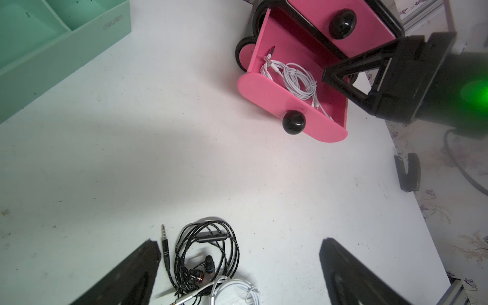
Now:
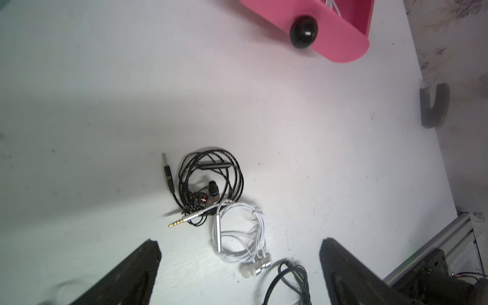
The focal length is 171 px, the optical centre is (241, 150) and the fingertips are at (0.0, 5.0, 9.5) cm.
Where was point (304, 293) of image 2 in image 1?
out of view
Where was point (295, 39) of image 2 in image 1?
[288, 127]
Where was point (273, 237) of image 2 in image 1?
out of view
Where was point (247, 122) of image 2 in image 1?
[244, 191]
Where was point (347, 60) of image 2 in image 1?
[331, 141]
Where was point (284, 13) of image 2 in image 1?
[278, 106]
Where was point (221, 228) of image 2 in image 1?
out of view
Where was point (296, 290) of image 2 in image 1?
out of view
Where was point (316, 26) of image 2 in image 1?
[304, 118]
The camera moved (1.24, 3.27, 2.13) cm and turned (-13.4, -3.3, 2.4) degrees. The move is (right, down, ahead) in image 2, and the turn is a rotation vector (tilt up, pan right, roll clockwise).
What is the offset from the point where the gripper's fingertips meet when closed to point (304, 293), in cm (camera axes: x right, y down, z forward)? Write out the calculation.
In image 1: out of view, so can't triangulate
Depth by eye ≈ 23.2 cm
Right of the camera ≈ 8.6 cm
Down from the camera ≈ 18.3 cm
Offset = (right, down, depth) - fingertips = (8.6, 18.3, 23.2) - (0.0, 5.0, 9.5) = (8.6, 13.3, 13.7) cm
Between the fingers? no
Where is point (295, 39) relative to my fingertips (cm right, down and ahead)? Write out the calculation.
In image 1: (288, 127)
Lens distortion: small, but non-square pixels can throw off triangulation
Depth by eye ≈ 19.0 cm
Right of the camera ≈ 6.1 cm
Down from the camera ≈ -11.6 cm
Offset = (right, down, depth) - fingertips = (6.1, -11.6, 19.0) - (0.0, 5.0, 9.5) = (6.1, -16.6, 9.5) cm
Between the fingers? no
